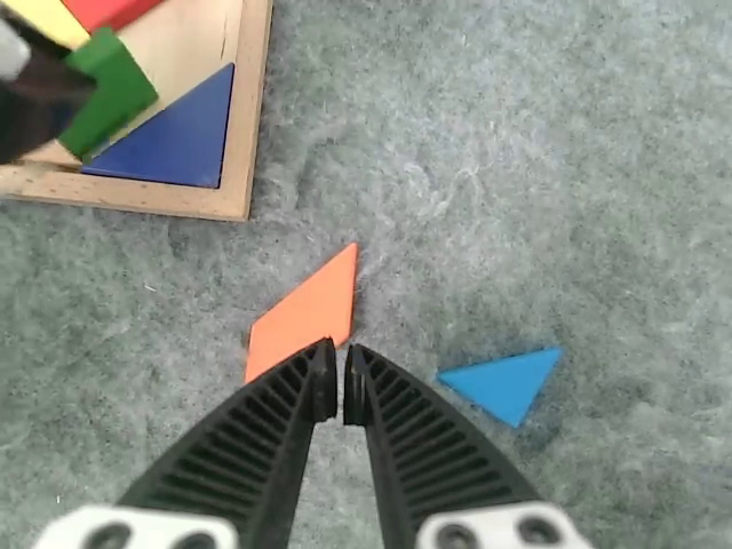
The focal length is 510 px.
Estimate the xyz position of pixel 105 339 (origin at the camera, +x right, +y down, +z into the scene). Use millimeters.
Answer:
(-97, 23, 185)

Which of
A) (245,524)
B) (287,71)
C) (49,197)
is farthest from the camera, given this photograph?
(287,71)

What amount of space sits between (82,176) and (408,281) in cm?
12.2

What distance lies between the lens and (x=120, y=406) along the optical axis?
18.3 cm

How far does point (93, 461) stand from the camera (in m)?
0.180

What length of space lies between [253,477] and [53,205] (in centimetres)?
15.1

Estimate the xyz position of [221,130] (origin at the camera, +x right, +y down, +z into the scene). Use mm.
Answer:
(-57, -53, 189)

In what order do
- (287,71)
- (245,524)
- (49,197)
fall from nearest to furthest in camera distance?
(245,524)
(49,197)
(287,71)

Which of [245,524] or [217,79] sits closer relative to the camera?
[245,524]

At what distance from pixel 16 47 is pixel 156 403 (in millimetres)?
122

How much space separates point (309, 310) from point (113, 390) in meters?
0.074

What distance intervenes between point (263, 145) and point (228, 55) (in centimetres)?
3.7

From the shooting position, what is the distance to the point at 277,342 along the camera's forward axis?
18.2cm

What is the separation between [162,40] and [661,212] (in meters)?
0.209

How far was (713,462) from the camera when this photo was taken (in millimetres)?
202

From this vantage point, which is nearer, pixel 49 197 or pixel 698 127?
pixel 49 197

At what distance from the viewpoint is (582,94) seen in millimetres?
216

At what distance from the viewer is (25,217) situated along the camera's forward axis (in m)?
0.186

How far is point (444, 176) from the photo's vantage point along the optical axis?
0.205 metres

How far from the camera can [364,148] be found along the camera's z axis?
0.203 m

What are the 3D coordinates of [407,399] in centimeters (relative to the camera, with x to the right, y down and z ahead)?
(0.6, 2.7, 11.0)

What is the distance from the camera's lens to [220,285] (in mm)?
191

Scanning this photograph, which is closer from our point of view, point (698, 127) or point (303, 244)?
point (303, 244)
